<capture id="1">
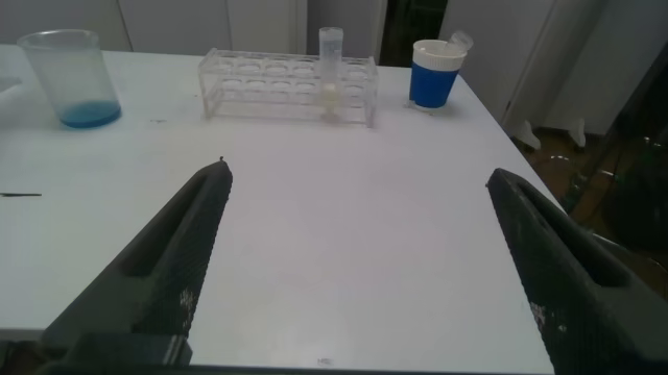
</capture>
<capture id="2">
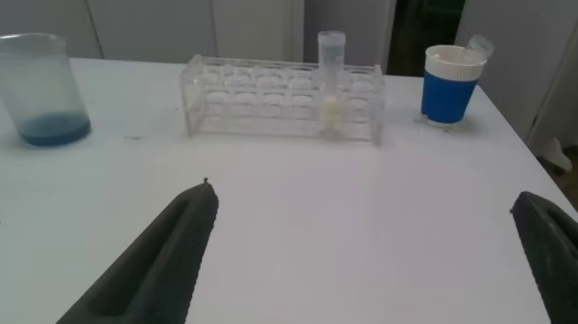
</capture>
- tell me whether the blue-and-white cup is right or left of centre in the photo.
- right
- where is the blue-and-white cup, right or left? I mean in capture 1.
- right
